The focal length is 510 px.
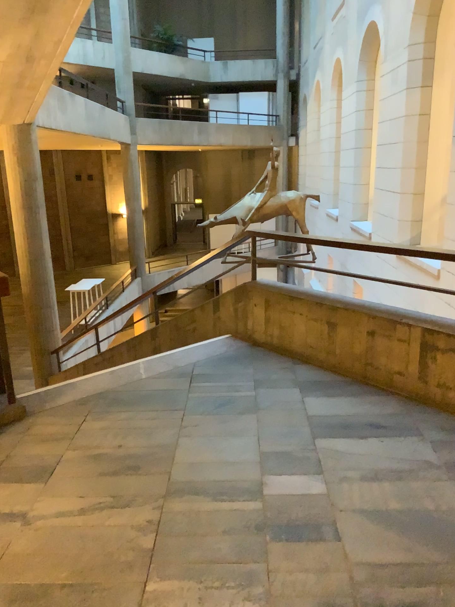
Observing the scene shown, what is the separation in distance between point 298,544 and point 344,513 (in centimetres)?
28

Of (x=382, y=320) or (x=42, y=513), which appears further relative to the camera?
(x=382, y=320)

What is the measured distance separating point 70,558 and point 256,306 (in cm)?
260

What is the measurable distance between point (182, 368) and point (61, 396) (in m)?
0.90

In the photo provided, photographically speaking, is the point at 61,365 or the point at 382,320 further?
the point at 61,365

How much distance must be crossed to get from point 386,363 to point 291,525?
1535mm

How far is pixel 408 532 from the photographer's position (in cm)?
207

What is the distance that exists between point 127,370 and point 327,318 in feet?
5.05

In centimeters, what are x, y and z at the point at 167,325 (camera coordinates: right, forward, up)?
(-58, 493, -21)

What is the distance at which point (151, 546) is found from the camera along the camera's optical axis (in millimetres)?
2042

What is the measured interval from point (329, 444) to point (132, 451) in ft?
3.49

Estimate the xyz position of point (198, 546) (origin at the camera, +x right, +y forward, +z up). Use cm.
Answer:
(-11, 204, -97)

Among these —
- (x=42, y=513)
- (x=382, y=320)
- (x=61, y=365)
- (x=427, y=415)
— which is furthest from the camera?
(x=61, y=365)

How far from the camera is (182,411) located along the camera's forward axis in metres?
3.16

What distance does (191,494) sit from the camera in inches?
93.1

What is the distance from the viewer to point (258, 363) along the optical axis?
3.89 metres

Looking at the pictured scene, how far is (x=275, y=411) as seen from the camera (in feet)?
10.3

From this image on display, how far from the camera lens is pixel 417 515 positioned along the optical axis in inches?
85.2

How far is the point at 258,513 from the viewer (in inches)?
87.5

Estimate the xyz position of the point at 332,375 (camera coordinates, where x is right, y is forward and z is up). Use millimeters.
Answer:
(760, 3680, -523)

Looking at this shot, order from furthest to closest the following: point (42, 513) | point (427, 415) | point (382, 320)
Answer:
point (382, 320)
point (427, 415)
point (42, 513)

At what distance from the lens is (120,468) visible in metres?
2.58

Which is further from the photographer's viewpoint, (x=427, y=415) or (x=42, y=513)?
(x=427, y=415)
